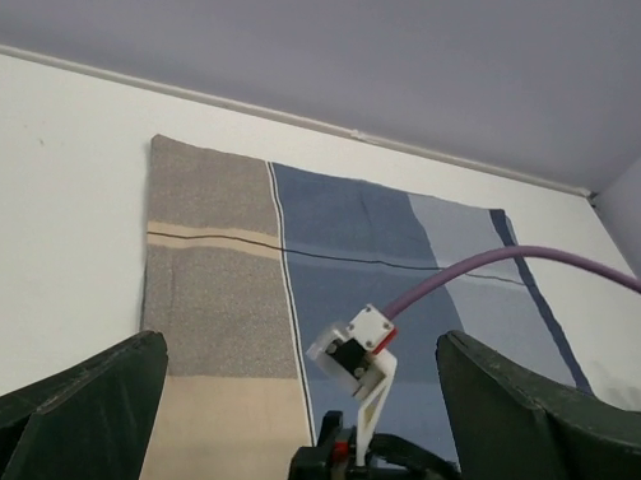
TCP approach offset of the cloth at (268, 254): 27.9 cm
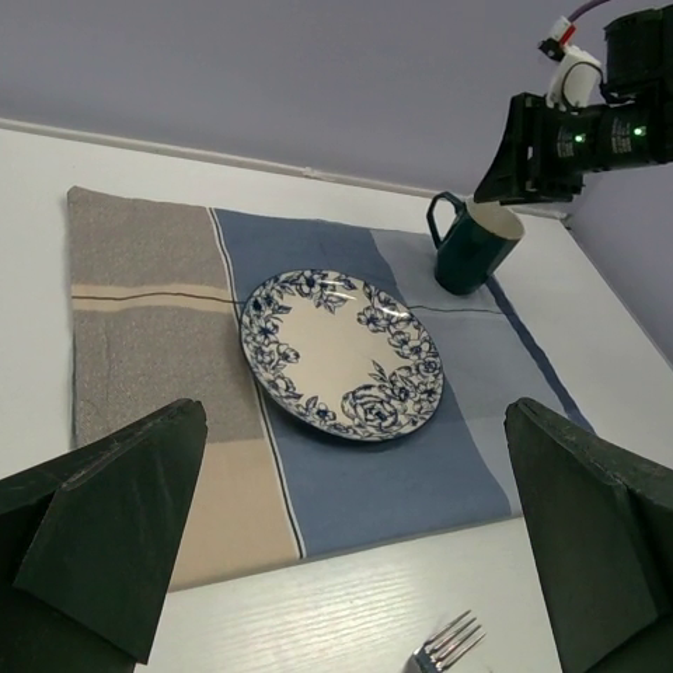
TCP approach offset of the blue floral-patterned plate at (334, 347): 27.0 cm
